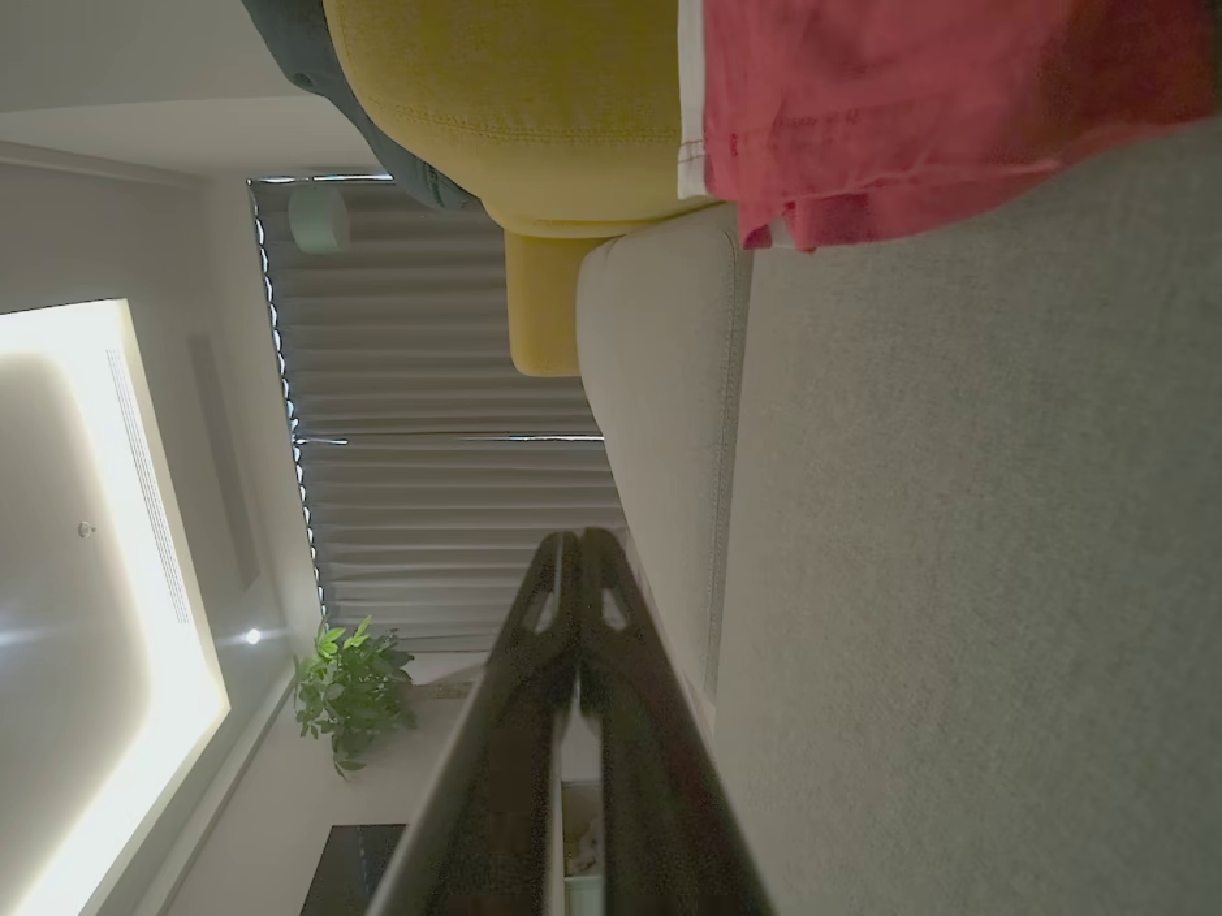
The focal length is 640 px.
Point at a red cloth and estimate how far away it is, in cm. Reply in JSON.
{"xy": [911, 94], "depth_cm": 12.1}
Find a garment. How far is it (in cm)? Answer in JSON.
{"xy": [303, 52], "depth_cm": 97.1}
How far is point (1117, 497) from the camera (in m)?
0.13
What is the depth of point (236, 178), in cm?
339.9
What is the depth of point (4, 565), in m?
2.17
